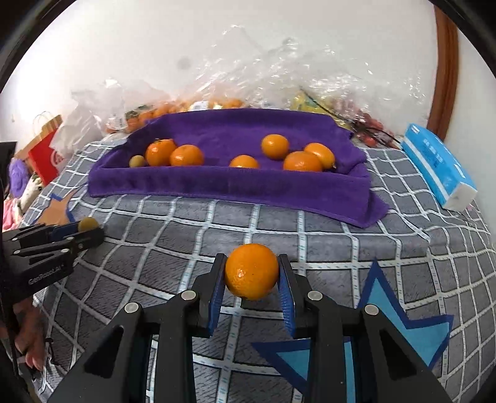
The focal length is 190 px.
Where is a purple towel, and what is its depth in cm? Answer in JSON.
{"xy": [341, 195], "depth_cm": 16.2}
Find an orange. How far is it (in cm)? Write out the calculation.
Location: (252, 266)
Edges: (224, 271), (278, 271)
Span in the image = 278 − 224 = 54 px
True span ≈ 2.9 cm
Depth = focal length × true span ÷ span in the image = 190 × 2.9 ÷ 54 = 10.2 cm
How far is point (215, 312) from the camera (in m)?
0.073
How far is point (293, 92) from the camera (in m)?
0.326
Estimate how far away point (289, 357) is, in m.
0.088
